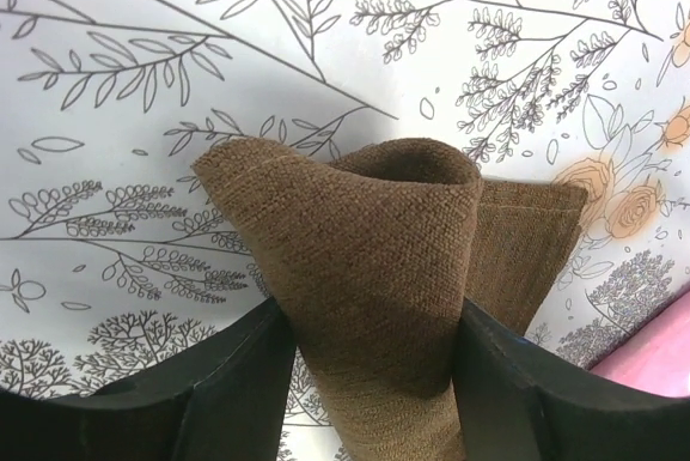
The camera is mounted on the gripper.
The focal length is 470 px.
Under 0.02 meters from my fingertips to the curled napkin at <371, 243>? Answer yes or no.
no
